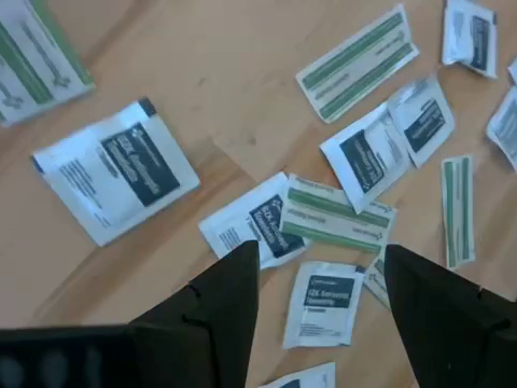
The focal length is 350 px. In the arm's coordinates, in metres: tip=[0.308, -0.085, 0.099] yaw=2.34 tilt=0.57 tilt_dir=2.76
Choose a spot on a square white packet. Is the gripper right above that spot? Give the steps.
Square white packet: at (245, 221)
Going straight down, the gripper lands at: (227, 213)
Gap right in the picture ≈ 0.010 m
Gap up in the picture ≈ -0.005 m
Picture right, in the arm's axes = (cos(yaw), sin(yaw)) = (cos(2.34), sin(2.34)) = (-0.696, 0.718)
Picture up, in the arm's axes = (-sin(yaw), cos(yaw)) = (-0.718, -0.696)
Move = gap right × picture right + gap up × picture up = 0.010 × (-0.696, 0.718) + (-0.005) × (-0.718, -0.696) = (-0.003, 0.011) m
Goal = tip + move = (0.308, -0.085) + (-0.003, 0.011) = (0.305, -0.074) m
Distance to move = √((-0.003)² + 0.011²) = 0.011 m
Lined up (within 0.02 m)? 0.011 < 0.02, so yes
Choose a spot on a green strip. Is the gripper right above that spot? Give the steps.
Green strip: at (374, 75)
Going straight down, the gripper lands at: (227, 213)
Gap right in the picture ≈ 0.096 m
Gap up in the picture ≈ 0.081 m
Picture right, in the arm's axes = (cos(yaw), sin(yaw)) = (cos(2.34), sin(2.34)) = (-0.696, 0.718)
Picture up, in the arm's axes = (-sin(yaw), cos(yaw)) = (-0.718, -0.696)
Move = gap right × picture right + gap up × picture up = 0.096 × (-0.696, 0.718) + 0.081 × (-0.718, -0.696) = (-0.125, 0.013) m
Goal = tip + move = (0.308, -0.085) + (-0.125, 0.013) = (0.183, -0.072) m
Distance to move = √((-0.125)² + 0.013²) = 0.126 m
Lined up (within 0.02 m)? 0.126 ≥ 0.02, so no
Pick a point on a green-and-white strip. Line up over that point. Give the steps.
Green-and-white strip: at (321, 219)
Going straight down, the gripper lands at: (227, 213)
Gap right in the picture ≈ 0.059 m
Gap up in the picture ≈ -0.008 m
Picture right, in the arm's axes = (cos(yaw), sin(yaw)) = (cos(2.34), sin(2.34)) = (-0.696, 0.718)
Picture up, in the arm's axes = (-sin(yaw), cos(yaw)) = (-0.718, -0.696)
Move = gap right × picture right + gap up × picture up = 0.059 × (-0.696, 0.718) + (-0.008) × (-0.718, -0.696) = (-0.035, 0.048) m
Goal = tip + move = (0.308, -0.085) + (-0.035, 0.048) = (0.273, -0.037) m
Distance to move = √((-0.035)² + 0.048²) = 0.059 m
Lined up already (within 0.02 m)? 0.059 ≥ 0.02, so no
